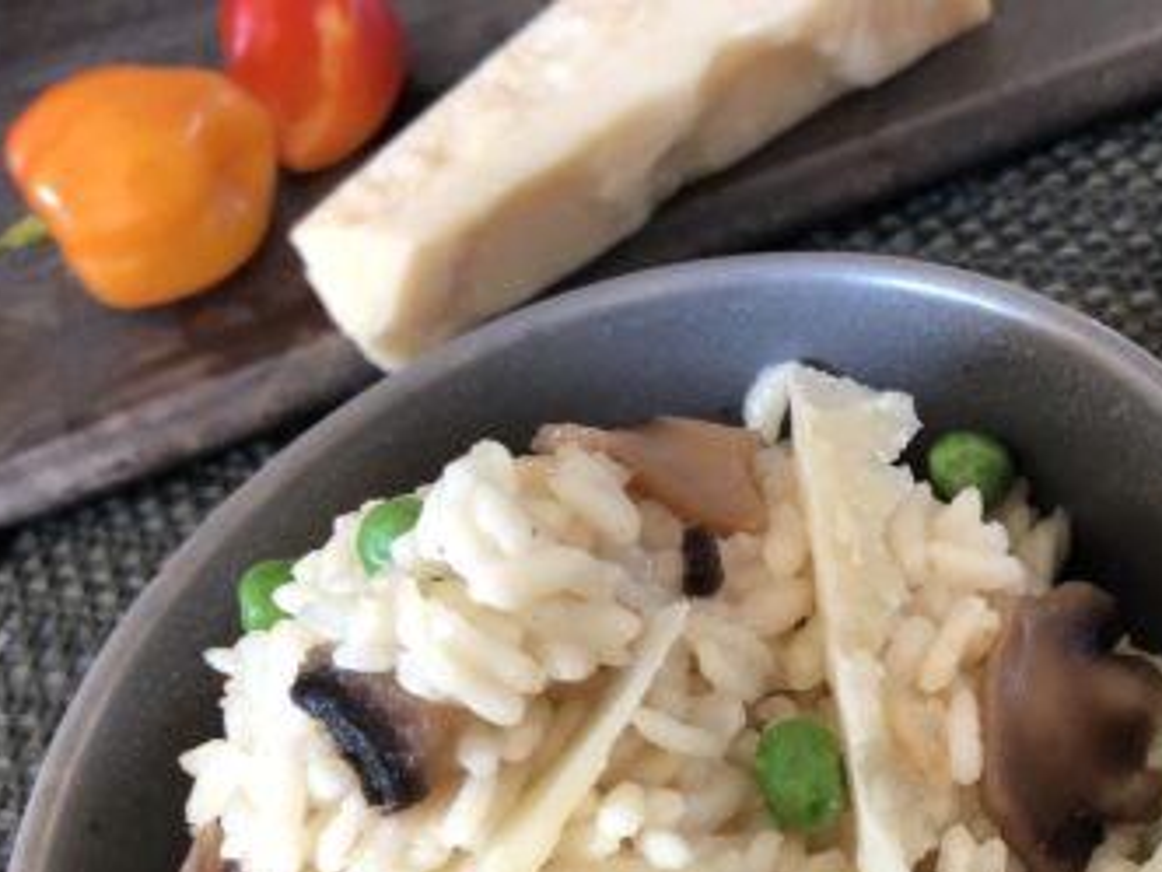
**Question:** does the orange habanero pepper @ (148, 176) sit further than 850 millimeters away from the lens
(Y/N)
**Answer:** N.

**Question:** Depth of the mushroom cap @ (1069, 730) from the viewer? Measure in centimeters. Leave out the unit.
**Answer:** 38.5

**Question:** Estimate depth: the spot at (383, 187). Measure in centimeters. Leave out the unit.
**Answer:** 53.0

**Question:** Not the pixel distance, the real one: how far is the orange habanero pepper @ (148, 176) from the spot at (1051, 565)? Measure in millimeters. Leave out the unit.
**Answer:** 200

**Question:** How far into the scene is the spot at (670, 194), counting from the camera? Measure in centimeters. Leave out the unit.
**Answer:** 53.9

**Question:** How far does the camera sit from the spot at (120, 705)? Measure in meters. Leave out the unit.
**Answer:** 0.398

